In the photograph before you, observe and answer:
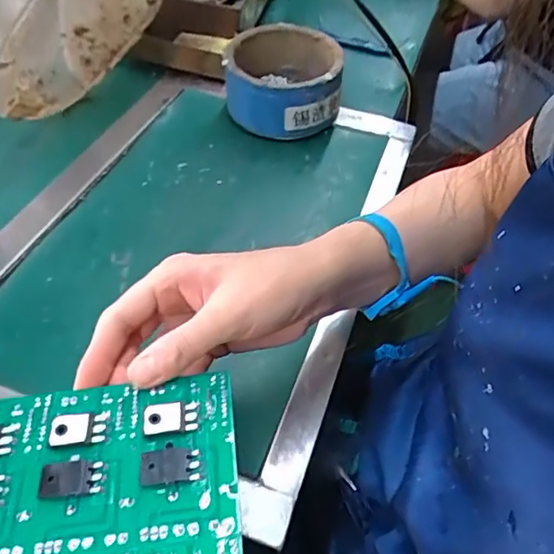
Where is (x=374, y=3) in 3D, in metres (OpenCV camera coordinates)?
(0.164, -0.461, 0.916)

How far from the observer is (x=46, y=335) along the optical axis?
395 millimetres

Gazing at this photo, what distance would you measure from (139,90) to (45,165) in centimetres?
13.9

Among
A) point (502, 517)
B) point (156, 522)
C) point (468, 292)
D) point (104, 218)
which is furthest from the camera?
point (104, 218)

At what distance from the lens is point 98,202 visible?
486 mm

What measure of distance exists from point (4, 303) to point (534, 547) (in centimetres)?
36.7

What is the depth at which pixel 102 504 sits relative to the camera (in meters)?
0.238

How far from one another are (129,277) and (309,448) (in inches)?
7.85

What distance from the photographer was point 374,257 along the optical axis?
0.348 m

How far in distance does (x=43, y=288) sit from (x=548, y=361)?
1.149 feet

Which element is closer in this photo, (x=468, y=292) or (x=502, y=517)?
(x=502, y=517)

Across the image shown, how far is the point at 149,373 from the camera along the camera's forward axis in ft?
0.894

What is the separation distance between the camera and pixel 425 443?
0.376m

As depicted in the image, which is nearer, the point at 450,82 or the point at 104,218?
the point at 104,218

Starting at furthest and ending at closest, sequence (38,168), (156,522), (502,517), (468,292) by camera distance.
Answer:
(38,168)
(468,292)
(502,517)
(156,522)

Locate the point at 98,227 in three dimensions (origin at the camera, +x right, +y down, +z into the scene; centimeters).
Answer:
(-15.3, -4.2, 46.6)

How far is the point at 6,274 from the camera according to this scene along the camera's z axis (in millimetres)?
419

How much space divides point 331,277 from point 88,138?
17.80 inches

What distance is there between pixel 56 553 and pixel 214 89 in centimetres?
51.8

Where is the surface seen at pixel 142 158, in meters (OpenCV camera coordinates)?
(-0.132, -0.116, 0.534)

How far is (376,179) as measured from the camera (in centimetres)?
53.3

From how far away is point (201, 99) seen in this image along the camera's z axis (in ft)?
2.018
